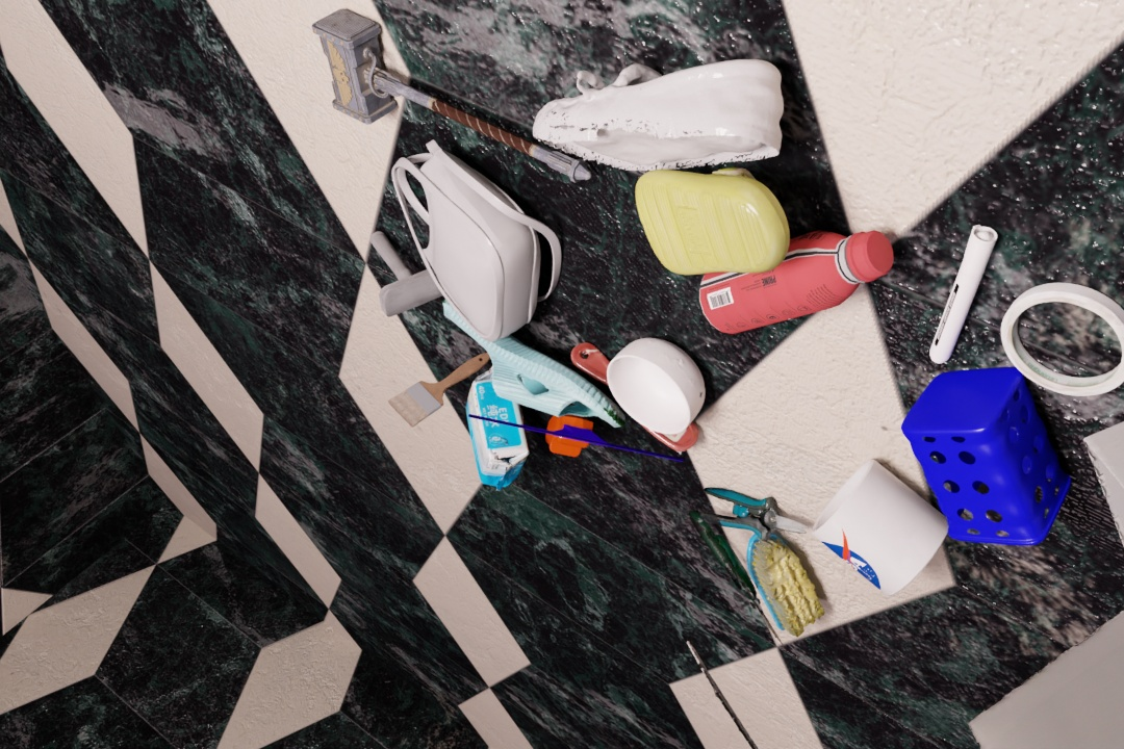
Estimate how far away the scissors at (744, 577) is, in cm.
114.4
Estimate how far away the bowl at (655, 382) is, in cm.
98.4
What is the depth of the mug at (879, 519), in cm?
90.4
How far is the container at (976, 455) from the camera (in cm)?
75.5
